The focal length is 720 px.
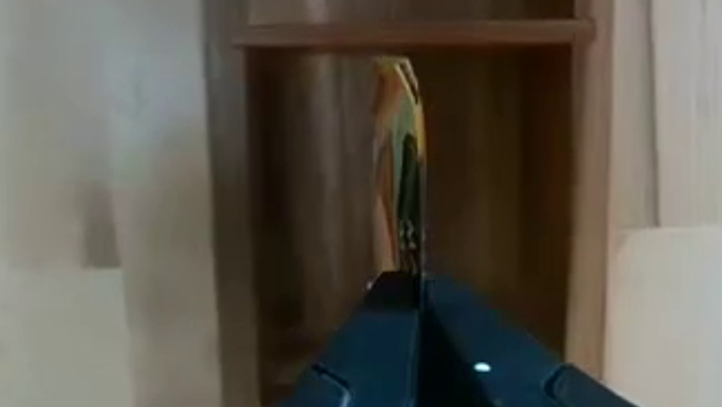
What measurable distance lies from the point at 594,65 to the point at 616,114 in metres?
0.021

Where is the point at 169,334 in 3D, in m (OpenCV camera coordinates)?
(-0.052, 0.035, 0.196)

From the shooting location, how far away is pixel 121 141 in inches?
7.35

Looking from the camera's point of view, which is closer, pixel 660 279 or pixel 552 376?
pixel 552 376

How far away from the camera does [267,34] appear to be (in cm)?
18.0

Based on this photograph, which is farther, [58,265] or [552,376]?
[58,265]

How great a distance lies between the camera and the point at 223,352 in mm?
197

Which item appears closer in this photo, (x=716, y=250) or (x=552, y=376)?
(x=552, y=376)

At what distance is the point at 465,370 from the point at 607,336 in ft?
0.446

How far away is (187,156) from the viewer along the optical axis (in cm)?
18.8

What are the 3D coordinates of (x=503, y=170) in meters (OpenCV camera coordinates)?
(0.036, -0.009, 0.185)

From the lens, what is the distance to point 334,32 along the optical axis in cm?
17.6

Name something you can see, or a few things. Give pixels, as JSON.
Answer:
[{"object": "sachet", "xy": [400, 161]}]

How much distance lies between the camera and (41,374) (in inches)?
7.71

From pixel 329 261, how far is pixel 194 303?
38 millimetres

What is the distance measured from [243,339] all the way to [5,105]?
0.283 ft

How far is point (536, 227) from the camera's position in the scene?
0.185 meters

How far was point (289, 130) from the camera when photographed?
0.614ft
